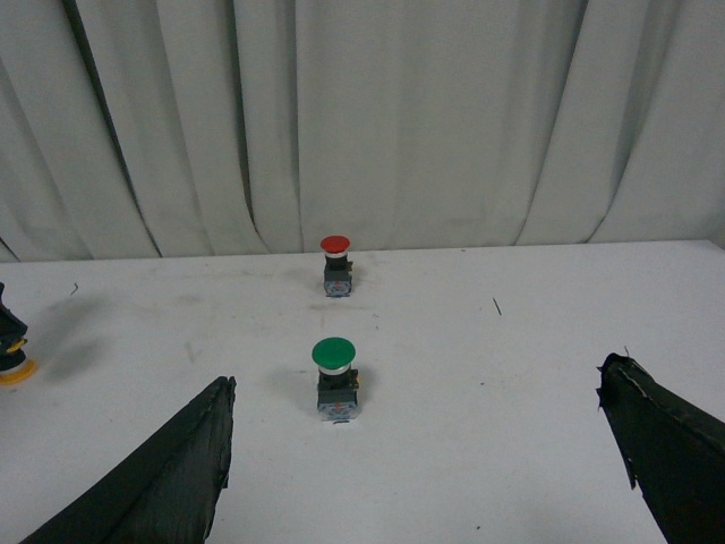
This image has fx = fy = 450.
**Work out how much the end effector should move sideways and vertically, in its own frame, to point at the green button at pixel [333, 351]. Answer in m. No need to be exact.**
Left: 0.04 m, then down: 0.18 m.

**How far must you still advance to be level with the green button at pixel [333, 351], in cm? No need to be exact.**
Around 23 cm.

